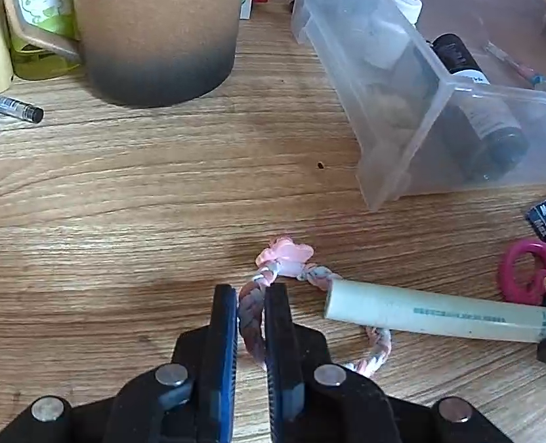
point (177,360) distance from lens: 8.9cm
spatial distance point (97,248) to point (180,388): 9.3cm
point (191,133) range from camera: 19.2cm
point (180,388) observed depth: 7.6cm
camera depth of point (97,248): 15.1cm
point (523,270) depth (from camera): 18.1cm
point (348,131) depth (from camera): 21.1cm
